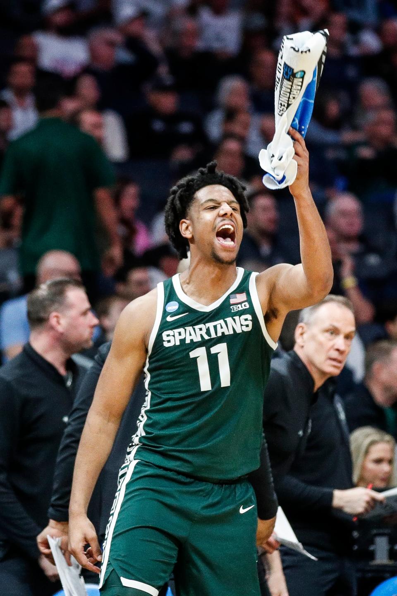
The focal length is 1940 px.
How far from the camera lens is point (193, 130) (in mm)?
19781

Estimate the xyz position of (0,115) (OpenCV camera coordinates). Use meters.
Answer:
(-1.76, -1.62, 17.27)

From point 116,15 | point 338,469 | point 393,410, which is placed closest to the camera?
point 338,469

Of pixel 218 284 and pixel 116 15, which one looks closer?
pixel 218 284

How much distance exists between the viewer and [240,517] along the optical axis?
6629 mm

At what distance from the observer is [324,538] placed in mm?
9367

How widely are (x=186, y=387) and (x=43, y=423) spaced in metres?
2.60

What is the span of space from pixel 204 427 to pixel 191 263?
76cm

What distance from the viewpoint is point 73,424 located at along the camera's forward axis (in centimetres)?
789

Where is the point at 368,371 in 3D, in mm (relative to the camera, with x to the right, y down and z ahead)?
(1168, 507, 13328)

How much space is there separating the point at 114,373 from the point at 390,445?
15.8 ft

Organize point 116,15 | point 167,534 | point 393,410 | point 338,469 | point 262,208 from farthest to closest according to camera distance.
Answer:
point 116,15 > point 262,208 > point 393,410 > point 338,469 > point 167,534

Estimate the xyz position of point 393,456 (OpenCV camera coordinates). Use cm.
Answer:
(116, 94, 1152)

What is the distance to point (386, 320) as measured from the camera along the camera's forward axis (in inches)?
653

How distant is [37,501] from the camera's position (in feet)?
29.4

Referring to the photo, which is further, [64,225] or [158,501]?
[64,225]

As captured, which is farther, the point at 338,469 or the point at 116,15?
the point at 116,15

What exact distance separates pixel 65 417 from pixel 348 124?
13811 mm

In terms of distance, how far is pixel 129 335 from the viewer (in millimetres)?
6785

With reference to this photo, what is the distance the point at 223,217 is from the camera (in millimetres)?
6801

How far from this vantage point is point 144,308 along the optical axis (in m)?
6.83

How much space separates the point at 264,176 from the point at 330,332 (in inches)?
124

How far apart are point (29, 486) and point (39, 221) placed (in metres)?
5.82
